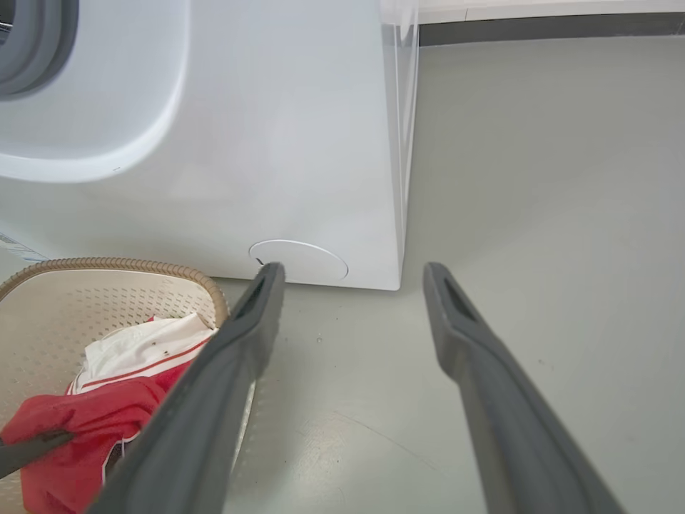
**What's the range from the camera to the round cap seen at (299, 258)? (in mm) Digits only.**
395

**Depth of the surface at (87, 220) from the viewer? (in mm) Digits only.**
394

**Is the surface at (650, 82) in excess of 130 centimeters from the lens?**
No.

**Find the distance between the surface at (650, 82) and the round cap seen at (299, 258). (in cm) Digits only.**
68.6

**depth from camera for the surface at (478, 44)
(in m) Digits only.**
0.713

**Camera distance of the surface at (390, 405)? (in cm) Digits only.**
40.4

